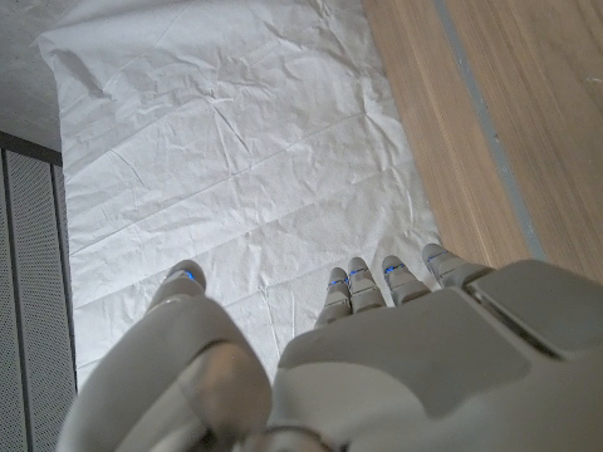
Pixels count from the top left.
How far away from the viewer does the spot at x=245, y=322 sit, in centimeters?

Approximately 53.0 cm.

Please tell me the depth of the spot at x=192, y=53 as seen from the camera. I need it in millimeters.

Approximately 677 mm.

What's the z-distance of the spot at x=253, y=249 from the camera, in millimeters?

Approximately 554 mm.

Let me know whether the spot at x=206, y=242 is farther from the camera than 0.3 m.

Yes.

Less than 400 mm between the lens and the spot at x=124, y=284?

No.

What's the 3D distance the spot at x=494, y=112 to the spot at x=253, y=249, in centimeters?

Approximately 42.8 cm.

